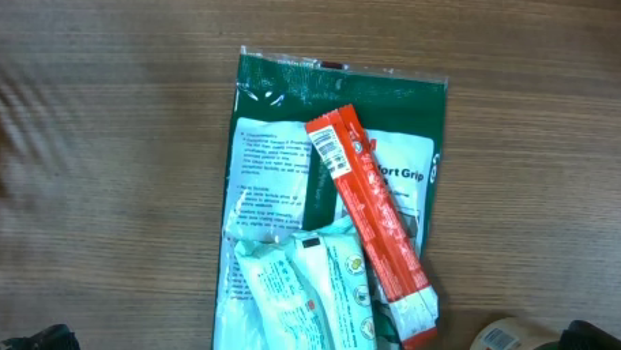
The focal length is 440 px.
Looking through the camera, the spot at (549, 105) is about 0.308 metres away.
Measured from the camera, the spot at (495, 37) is 0.310 metres away.
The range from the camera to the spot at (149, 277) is 0.290 metres.
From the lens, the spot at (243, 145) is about 0.286 metres away.
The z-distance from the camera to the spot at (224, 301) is 0.271 metres.
